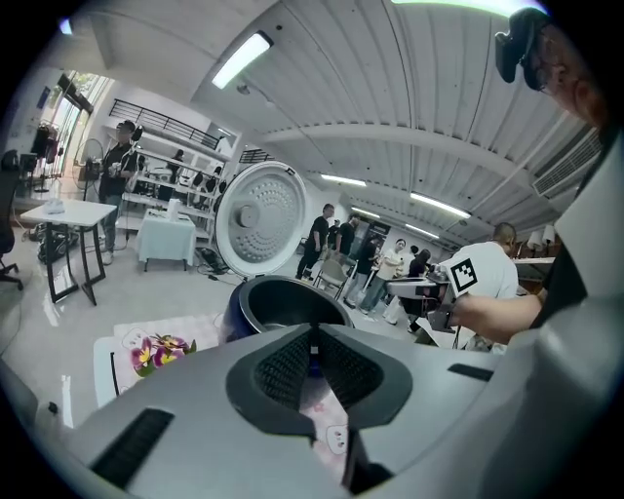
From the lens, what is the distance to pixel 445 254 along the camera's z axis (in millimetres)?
3777

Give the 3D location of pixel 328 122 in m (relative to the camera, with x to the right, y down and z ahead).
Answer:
(0.290, -2.187, 2.006)

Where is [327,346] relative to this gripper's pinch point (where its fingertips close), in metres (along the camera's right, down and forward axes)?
(0.003, 0.012, -0.018)

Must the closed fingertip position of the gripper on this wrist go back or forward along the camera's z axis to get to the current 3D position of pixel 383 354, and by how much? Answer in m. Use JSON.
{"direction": "back", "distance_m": 0.050}

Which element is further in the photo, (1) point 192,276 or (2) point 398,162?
(2) point 398,162

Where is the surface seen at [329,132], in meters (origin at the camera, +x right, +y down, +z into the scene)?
(0.306, -2.019, 2.071)

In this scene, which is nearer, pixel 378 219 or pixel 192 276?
pixel 192 276

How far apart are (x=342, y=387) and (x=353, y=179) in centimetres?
362.2

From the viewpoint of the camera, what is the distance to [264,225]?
0.332 meters

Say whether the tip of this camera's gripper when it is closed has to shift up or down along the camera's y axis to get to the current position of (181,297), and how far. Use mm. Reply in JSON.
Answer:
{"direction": "down", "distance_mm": 424}

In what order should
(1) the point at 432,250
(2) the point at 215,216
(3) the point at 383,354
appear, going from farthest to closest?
(1) the point at 432,250 → (2) the point at 215,216 → (3) the point at 383,354

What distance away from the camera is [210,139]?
2.696 meters

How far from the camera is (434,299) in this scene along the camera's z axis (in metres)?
0.237

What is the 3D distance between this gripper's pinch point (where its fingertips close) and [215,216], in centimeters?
22.4

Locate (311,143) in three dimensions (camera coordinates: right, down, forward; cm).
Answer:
(1.5, -222.6, 263.3)

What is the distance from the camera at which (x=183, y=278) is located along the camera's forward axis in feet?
4.943

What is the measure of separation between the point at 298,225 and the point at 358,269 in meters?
2.740

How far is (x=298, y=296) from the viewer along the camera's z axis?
39.9cm

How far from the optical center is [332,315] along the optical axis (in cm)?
35.4

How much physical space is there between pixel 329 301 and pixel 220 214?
12.58 inches

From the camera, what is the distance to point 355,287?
2940mm

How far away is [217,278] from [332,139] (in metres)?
3.120

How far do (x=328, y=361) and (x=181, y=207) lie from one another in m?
3.607

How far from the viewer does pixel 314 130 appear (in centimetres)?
222.6

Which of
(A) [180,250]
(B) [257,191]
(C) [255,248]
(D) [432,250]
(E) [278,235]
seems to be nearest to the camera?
(B) [257,191]

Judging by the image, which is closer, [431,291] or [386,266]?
[431,291]

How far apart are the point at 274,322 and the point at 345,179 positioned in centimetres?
353.6
